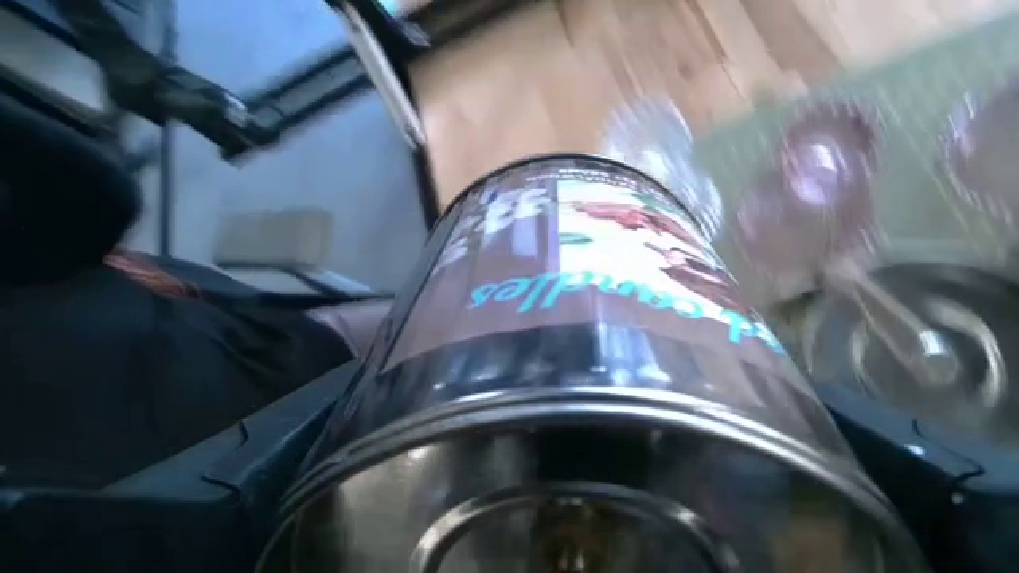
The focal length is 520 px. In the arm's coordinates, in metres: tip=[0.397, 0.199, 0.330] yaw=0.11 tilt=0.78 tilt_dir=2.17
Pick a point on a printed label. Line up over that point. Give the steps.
Printed label: at (589, 303)
Spot straight below the gripper: (570, 374)
Gap right in the picture ≈ 0.017 m
Gap up in the picture ≈ 0.004 m
Picture right, in the arm's axes = (cos(yaw), sin(yaw)) = (cos(0.11), sin(0.11)) = (0.994, 0.110)
Picture up, in the arm's axes = (-sin(yaw), cos(yaw)) = (-0.110, 0.994)
Move = gap right × picture right + gap up × picture up = 0.017 × (0.994, 0.110) + 0.004 × (-0.110, 0.994) = (0.016, 0.006) m
New position = tip + move = (0.397, 0.199) + (0.016, 0.006) = (0.413, 0.205) m
Length of the move = √(0.016² + 0.006²) = 0.017 m
Lined up before moving (within 0.02 m)? 0.017 < 0.02, so yes
